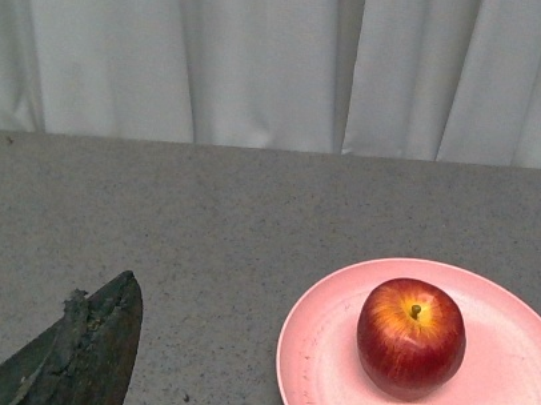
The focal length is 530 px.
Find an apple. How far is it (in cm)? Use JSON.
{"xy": [411, 333], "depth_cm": 36.2}
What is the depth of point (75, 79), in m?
0.69
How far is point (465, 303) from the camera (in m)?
0.47
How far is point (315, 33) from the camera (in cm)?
63.4
